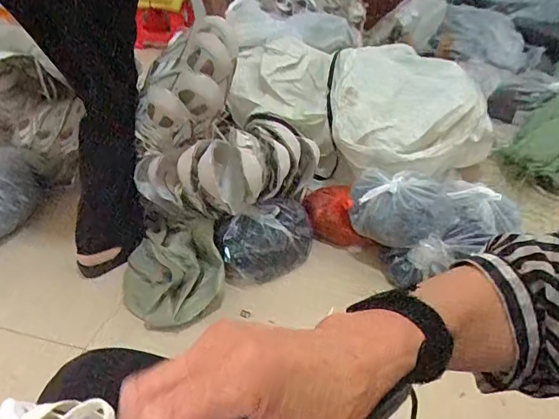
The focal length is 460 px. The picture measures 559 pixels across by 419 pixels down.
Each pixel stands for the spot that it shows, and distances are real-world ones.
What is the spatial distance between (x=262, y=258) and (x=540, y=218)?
69.8 cm

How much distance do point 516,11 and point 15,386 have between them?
1.47m

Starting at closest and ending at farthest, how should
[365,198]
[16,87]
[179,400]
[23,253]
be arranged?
[179,400] < [365,198] < [23,253] < [16,87]

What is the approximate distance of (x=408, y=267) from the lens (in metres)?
1.01

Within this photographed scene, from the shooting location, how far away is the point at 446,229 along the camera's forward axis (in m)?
1.01

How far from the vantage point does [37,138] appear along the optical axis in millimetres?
1335

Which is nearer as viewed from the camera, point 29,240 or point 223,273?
point 223,273

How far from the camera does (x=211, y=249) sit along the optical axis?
1059 millimetres

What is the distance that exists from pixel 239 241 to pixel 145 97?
1.283ft

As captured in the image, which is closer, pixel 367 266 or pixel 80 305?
pixel 80 305

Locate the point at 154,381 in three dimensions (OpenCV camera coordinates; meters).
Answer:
(-0.054, 0.074, 0.197)

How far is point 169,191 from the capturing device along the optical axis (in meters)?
1.09

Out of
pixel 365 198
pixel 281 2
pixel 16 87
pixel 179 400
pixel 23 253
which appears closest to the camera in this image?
pixel 179 400

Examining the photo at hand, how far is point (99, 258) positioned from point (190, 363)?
40.03 inches

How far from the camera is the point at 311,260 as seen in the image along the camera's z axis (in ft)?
3.65

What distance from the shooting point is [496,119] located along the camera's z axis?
131.0cm

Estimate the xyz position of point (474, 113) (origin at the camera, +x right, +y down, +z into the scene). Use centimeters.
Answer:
(52.3, -25.8, 122.6)

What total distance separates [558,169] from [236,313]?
3.139ft

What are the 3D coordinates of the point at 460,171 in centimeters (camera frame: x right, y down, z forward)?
(49.9, -10.5, 125.6)

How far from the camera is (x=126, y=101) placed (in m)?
1.03

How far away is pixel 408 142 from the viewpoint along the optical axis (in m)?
1.14

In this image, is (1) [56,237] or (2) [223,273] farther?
(1) [56,237]

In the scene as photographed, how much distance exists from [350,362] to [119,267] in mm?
985
